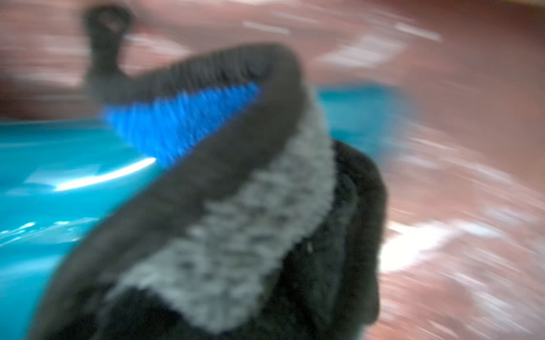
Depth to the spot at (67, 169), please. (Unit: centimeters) 9.0 cm
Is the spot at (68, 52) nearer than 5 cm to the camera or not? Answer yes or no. no
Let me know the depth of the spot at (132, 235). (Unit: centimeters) 7.1 cm
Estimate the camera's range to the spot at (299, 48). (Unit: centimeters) 9.6 cm
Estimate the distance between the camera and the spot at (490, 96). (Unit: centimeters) 10.2 cm
